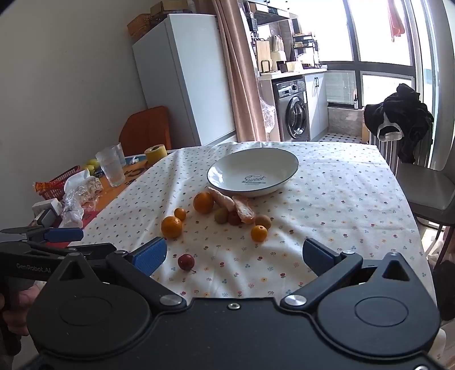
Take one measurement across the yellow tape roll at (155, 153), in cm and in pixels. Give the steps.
True span ≈ 7.8 cm
Opposite edges: (146, 158), (166, 150)
Apparent span = sqrt((166 - 146)^2 + (158 - 150)^2) = 22 px
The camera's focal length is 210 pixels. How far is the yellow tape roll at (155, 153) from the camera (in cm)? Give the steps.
Distance = focal length * true span / apparent span = 210 * 7.8 / 22 = 74.5 cm
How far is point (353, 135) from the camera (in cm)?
252.8
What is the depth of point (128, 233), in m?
0.41
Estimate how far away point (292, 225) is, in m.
0.34
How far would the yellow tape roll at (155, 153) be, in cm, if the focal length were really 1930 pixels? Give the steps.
Distance = focal length * true span / apparent span = 1930 * 7.8 / 22 = 684.3 cm
